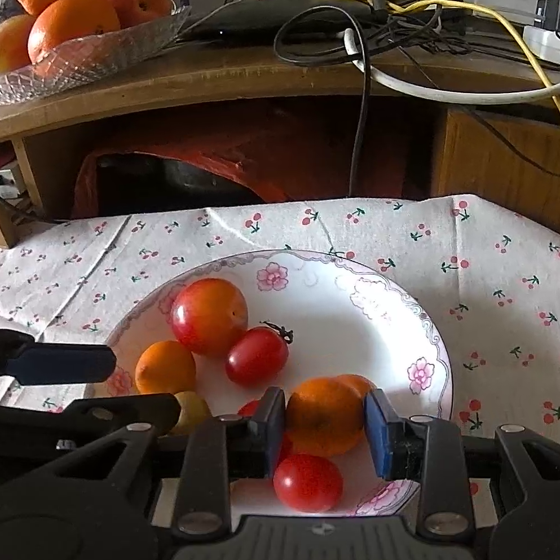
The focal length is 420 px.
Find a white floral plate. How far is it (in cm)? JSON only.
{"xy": [352, 320], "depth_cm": 23.8}
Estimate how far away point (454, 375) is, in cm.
22.2
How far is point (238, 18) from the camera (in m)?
0.339
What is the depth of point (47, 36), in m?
0.228
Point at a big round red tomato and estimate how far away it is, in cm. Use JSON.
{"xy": [207, 317], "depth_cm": 21.3}
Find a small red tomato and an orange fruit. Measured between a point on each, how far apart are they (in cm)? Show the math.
Small red tomato: pixel (258, 356), depth ≈ 20.9 cm
Orange fruit: pixel (323, 414), depth ≈ 13.4 cm
Offset across the image ≈ 3.4 cm
Depth offset = 20.9 - 13.4 = 7.5 cm
Total distance = sqrt(offset across the image^2 + depth offset^2) = sqrt(3.4^2 + 7.5^2) = 8.2 cm
